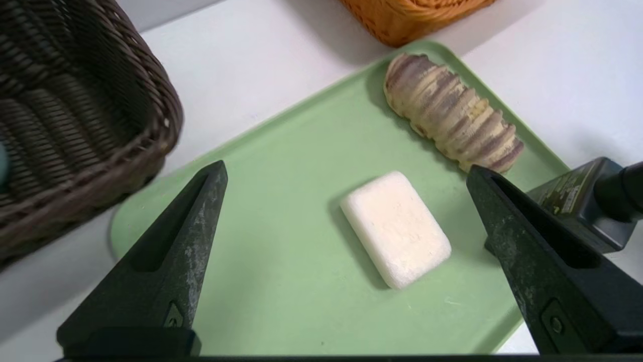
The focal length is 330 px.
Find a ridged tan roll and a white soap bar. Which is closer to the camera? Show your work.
Ridged tan roll: at (452, 116), depth ~ 29.4 cm
White soap bar: at (392, 220), depth ~ 26.2 cm
Depths: 26.2 < 29.4
Answer: white soap bar
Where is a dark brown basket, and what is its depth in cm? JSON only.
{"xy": [92, 113], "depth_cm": 28.0}
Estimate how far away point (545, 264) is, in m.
0.080
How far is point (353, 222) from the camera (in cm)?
26.6
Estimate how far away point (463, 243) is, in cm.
29.2
